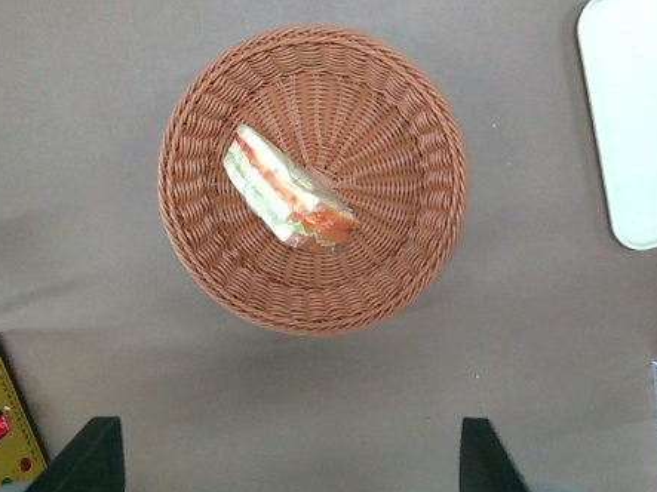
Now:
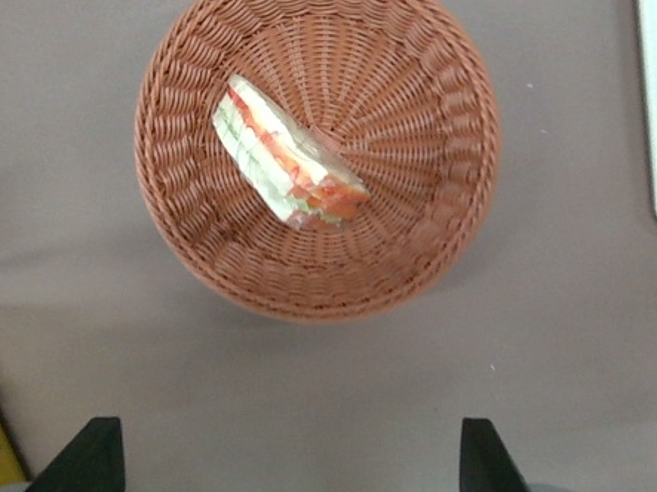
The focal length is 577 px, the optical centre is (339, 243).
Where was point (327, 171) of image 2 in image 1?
[319, 199]
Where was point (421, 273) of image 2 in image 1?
[406, 288]
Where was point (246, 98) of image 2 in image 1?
[251, 143]
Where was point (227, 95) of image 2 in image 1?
[235, 141]
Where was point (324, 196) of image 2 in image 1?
[317, 221]
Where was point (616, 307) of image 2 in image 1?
[585, 318]
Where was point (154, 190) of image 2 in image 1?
[175, 222]
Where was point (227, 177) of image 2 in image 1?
[236, 211]
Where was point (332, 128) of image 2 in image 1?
[325, 166]
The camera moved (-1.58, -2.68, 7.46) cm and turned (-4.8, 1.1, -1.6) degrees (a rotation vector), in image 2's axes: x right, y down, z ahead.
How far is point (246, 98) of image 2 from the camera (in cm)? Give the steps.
In image 1: (251, 143)
Lens distortion: small
With the camera's turn undone = (251, 143) rotated by (4.8, -1.1, 1.6) degrees = (241, 89)
Parallax in y = 89 - 98 = -9 px, too small to triangulate
Estimated depth: about 45.3 cm
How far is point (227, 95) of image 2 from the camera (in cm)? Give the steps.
In image 1: (235, 141)
Lens distortion: small
With the camera's turn undone = (235, 141) rotated by (4.8, -1.1, 1.6) degrees = (225, 87)
Parallax in y = 87 - 95 = -8 px, too small to triangulate
Estimated depth: about 48.2 cm
